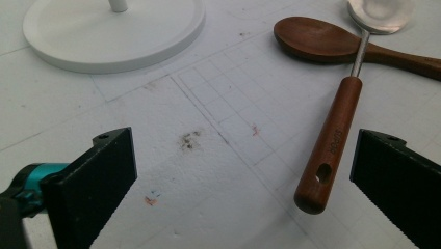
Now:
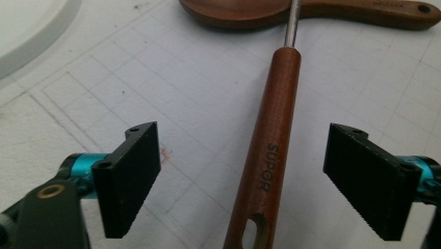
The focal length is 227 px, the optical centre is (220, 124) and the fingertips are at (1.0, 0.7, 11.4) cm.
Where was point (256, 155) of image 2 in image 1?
[326, 134]
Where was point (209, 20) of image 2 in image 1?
[294, 51]
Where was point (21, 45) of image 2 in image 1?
[170, 46]
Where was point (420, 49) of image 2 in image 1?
out of view
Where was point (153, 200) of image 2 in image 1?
[245, 155]
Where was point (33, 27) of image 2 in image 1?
[177, 37]
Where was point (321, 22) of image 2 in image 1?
[379, 67]
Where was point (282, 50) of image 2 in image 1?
[349, 78]
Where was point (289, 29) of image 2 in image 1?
[355, 66]
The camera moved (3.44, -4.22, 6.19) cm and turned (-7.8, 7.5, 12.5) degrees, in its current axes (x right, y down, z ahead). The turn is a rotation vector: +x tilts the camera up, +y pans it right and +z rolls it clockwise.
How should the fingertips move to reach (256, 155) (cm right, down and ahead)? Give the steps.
In image 1: (326, 134)
Lens distortion: small
Without the rotation = (326, 134) rotated by (7.8, -7.5, -12.5) degrees = (289, 84)
Disparity in y = 84 - 155 = -71 px
Pixels from centre = 84 - 124 = -40 px
Depth = (focal length · move down - pixels from centre · move ahead) / disparity = (227 · (-4.22) - (-40) · 6.19) / (-71) = (-957.94 - (-247.6)) / (-71) = -710.34 / (-71) = 10.0 cm
Right of the camera = (x - centre x) · depth / focal length = (256 - 220) · 10.0 / 227 = 1.6 cm
Down from the camera = (y - centre y) · depth / focal length = (155 - 124) · 10.0 / 227 = 1.4 cm
From the fingertips = (right, down, depth) - fingertips = (1.6, 1.4, 10.0) - (1.0, 0.7, 11.4) = (0.6, 0.7, -1.4) cm
If I closed now, would that point be between the fingertips? yes
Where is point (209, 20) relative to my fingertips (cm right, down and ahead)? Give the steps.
In image 1: (294, 51)
Lens distortion: small
Without the rotation = (294, 51) rotated by (7.8, -7.5, -12.5) degrees = (245, 6)
Disparity in x = 245 - 209 = 36 px
Pixels from centre = 245 - 220 = 25 px
Depth = (focal length · move right - pixels from centre · move ahead) / disparity = (227 · 3.44 - 25 · 6.19) / 36 = (780.88 - 154.75) / 36 = 626.13 / 36 = 17.4 cm
Right of the camera = (x - centre x) · depth / focal length = (209 - 220) · 17.4 / 227 = -0.8 cm
Down from the camera = (y - centre y) · depth / focal length = (20 - 124) · 17.4 / 227 = -8.0 cm
From the fingertips = (right, down, depth) - fingertips = (-0.8, -8.0, 17.4) - (1.0, 0.7, 11.4) = (-1.8, -8.7, 6.0) cm
If I closed now, would that point be between the fingertips? no
